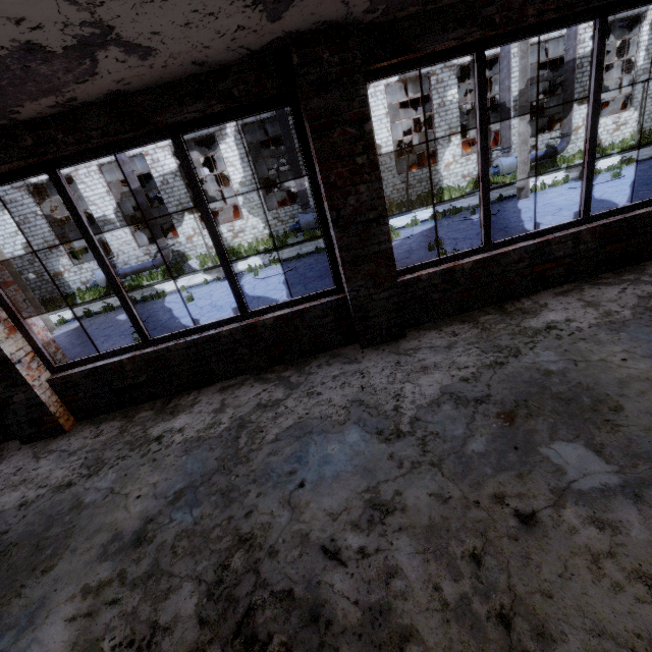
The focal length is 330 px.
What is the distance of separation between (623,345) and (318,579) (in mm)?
3339

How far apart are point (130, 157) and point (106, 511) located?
75.3 feet

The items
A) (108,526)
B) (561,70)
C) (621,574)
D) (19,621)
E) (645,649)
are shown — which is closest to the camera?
(645,649)

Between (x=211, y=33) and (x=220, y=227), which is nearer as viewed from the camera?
(x=211, y=33)

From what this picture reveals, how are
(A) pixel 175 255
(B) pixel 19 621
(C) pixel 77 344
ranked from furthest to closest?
(A) pixel 175 255, (C) pixel 77 344, (B) pixel 19 621

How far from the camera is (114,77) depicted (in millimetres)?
2633

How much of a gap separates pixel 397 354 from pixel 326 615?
260 centimetres

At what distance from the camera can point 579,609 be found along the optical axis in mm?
1562

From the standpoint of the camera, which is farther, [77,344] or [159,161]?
[159,161]

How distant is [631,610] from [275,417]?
2.75 m

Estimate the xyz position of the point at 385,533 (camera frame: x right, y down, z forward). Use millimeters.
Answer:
(383, 1334, 2098)

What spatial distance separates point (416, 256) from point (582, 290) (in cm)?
720

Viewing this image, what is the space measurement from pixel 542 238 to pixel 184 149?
4312 mm

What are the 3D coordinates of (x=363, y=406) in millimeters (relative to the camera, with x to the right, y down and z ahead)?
(367, 800, 3219)

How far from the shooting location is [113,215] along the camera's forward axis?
2081 cm

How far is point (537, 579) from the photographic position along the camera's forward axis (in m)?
1.70

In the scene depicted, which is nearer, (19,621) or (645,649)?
(645,649)

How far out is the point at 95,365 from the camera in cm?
409

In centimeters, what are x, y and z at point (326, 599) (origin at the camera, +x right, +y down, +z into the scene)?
(0, 156, 186)

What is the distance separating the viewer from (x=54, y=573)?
2.44 metres

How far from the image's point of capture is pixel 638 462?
210 centimetres

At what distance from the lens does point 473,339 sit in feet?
12.4

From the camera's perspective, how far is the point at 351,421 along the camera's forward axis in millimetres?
3080
